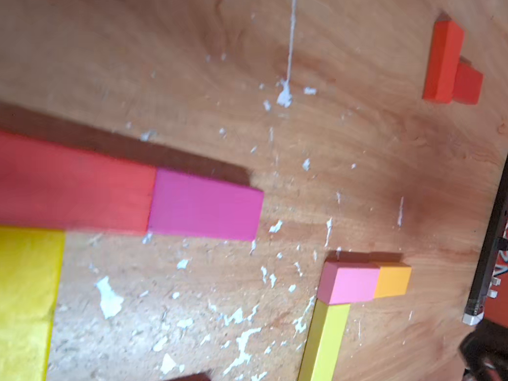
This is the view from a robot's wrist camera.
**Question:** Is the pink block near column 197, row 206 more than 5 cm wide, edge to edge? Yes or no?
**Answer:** No.

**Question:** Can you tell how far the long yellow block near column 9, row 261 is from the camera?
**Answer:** Approximately 11.7 cm.

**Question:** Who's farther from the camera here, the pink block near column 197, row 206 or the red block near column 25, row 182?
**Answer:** The pink block.

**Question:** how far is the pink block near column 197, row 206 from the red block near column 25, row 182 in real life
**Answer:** Approximately 6.5 cm.

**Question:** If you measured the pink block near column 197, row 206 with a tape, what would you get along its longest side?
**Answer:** Approximately 5.7 cm.

